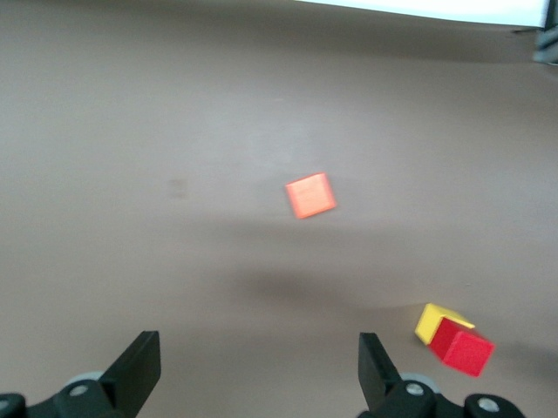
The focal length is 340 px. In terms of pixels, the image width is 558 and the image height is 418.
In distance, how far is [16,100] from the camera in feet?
1.586

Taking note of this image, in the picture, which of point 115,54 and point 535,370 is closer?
point 115,54

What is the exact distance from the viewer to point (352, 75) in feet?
1.572

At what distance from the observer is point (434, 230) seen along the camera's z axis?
500 millimetres

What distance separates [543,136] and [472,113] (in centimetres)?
10.9

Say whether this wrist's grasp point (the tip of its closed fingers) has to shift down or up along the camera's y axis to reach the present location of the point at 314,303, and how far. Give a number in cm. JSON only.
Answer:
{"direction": "down", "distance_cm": 7.6}

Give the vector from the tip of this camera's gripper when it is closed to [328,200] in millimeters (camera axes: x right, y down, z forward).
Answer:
(72, -78, 285)

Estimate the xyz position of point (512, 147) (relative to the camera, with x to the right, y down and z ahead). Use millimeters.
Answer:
(336, -95, 488)

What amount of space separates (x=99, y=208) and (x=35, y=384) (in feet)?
0.989

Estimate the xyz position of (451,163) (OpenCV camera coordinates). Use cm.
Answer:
(24.7, -7.2, 49.1)

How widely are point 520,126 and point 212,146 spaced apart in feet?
1.465

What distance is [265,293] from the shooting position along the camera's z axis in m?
0.511

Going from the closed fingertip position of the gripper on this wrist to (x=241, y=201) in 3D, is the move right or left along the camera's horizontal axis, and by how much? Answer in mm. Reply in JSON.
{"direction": "left", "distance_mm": 48}

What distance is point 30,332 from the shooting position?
519mm

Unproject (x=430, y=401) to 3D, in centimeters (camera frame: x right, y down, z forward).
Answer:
(4.4, 5.6, 9.9)

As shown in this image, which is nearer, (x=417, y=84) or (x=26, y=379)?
(x=417, y=84)

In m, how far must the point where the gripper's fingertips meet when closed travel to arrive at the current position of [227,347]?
0.392

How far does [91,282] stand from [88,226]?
0.086 metres

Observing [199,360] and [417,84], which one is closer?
[417,84]

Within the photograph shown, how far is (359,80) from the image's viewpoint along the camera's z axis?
480mm

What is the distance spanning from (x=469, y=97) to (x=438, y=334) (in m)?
0.337

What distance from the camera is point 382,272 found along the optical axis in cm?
50.7

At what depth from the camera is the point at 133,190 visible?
49.6 cm

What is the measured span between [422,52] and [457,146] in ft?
0.470

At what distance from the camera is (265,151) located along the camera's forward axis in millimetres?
490
